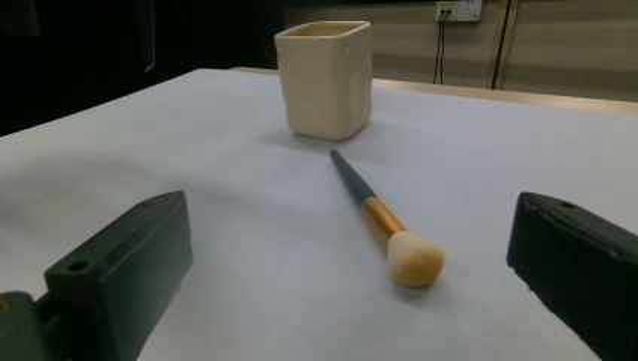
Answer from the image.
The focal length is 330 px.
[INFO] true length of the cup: 13.4 centimeters
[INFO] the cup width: 9.4 centimeters
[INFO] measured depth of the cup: 29.8 centimeters
